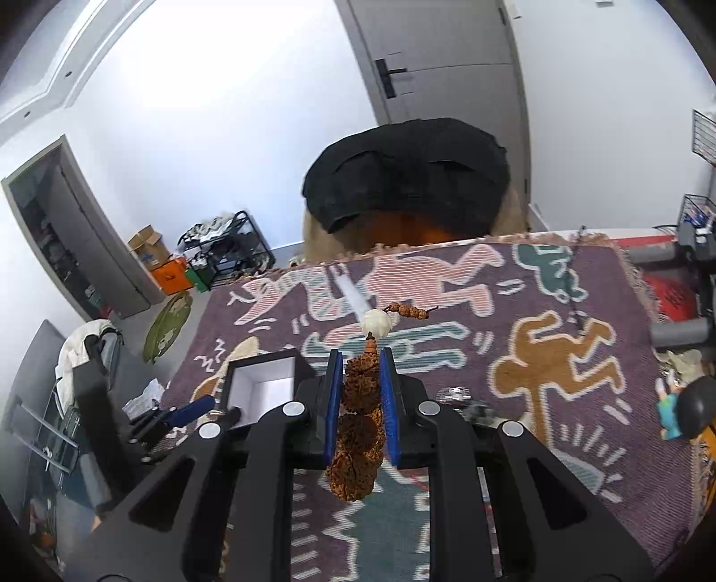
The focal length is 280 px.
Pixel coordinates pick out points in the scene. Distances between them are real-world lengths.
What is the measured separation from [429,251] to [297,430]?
0.388 meters

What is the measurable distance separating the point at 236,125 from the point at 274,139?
0.279 m

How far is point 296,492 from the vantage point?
234mm

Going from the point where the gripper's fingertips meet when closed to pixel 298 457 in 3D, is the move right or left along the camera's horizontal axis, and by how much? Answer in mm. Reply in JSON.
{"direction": "left", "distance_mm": 17}

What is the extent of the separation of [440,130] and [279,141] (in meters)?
1.263

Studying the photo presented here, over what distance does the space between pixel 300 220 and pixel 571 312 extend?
1.805 metres

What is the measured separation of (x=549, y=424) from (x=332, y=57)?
1.667 m

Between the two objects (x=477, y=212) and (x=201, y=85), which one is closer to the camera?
(x=477, y=212)

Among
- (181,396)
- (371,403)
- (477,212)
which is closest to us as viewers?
(371,403)

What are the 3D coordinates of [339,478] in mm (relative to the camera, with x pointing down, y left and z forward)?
(78, 8, 92)

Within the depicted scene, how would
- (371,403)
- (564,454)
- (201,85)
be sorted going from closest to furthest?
(371,403) → (564,454) → (201,85)

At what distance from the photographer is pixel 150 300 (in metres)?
2.339

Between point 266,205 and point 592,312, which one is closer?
point 592,312

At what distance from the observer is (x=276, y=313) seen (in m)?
0.462

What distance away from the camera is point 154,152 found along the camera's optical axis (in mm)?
1468

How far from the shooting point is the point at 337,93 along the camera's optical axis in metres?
1.248

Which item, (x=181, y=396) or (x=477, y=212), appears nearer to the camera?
(x=181, y=396)

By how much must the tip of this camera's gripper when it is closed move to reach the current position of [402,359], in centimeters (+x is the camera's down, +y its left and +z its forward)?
(5.3, -5.3, 19.7)

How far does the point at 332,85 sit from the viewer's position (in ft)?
3.982

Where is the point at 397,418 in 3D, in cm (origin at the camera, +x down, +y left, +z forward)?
(3.8, -1.1, 7.3)

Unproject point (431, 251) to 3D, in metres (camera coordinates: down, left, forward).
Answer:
(-0.055, -0.115, 0.421)

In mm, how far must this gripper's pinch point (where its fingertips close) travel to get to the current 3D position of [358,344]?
239

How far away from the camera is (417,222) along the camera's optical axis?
607 mm

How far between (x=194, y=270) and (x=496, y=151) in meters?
2.226

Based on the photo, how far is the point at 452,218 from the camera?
0.543 m

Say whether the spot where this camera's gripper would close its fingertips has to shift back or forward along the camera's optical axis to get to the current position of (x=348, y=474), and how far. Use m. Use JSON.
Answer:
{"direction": "back", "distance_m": 0.038}

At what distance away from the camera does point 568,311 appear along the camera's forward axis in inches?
11.29
